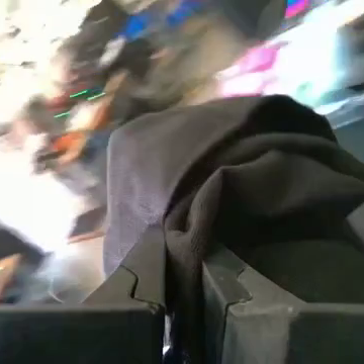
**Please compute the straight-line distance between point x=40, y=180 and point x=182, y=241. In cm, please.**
Around 397.2cm

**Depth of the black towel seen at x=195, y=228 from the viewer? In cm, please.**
Around 9.2cm

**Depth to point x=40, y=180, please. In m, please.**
Around 3.693m

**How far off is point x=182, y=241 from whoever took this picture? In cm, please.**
Around 9.1cm

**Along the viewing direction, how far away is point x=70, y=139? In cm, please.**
Around 382.3cm

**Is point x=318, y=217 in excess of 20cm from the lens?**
Nope

